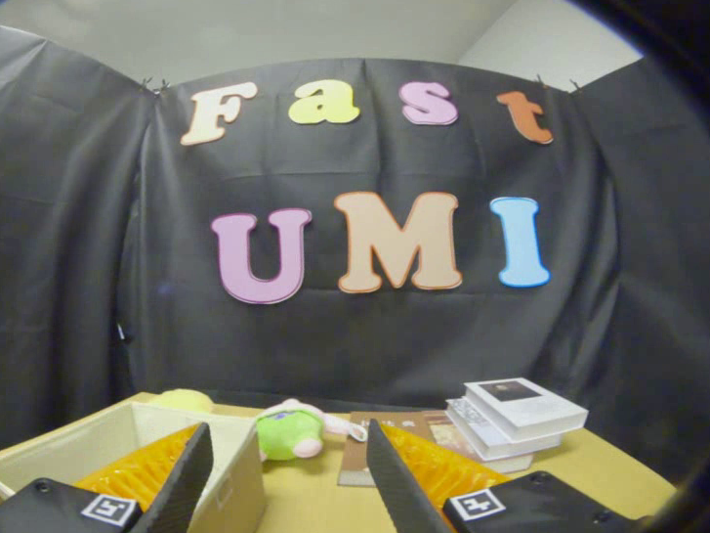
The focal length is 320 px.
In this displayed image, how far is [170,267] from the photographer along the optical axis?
37.06 inches

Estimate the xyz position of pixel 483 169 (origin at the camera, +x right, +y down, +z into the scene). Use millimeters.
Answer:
(442, -377, 975)

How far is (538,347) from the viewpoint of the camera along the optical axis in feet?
2.839

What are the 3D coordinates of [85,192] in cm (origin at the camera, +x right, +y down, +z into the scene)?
(-89.2, -34.0, 78.8)

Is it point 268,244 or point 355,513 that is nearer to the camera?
point 355,513

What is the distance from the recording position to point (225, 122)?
103.6cm

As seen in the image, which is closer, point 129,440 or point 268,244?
point 129,440

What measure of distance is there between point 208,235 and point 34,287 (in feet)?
1.989

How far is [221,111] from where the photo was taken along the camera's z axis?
3.440 feet

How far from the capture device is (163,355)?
0.892 meters

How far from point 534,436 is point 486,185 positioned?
0.838 metres

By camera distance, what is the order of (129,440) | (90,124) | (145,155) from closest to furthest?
(129,440) → (90,124) → (145,155)

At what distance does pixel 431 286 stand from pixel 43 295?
1171 millimetres

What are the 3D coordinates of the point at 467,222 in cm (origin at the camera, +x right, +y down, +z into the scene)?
(35.0, -16.1, 94.6)

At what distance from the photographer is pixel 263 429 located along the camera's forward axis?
0.432 meters

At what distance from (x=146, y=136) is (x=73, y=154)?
36.3 cm

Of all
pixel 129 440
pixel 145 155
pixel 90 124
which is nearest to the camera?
pixel 129 440

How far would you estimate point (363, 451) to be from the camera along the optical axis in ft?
1.470

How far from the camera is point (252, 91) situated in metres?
1.065

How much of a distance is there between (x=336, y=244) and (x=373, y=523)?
0.799m

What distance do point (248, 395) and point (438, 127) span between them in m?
1.196

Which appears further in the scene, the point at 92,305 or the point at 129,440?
the point at 92,305

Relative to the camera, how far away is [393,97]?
1035 millimetres
